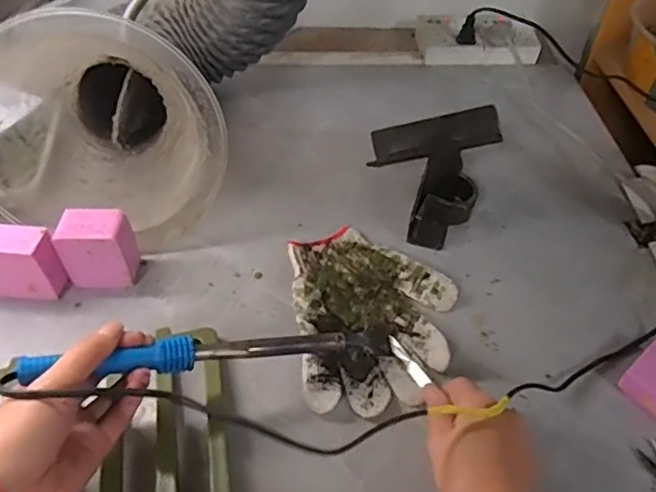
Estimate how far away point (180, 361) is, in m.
0.429
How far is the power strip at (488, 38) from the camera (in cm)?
85.8
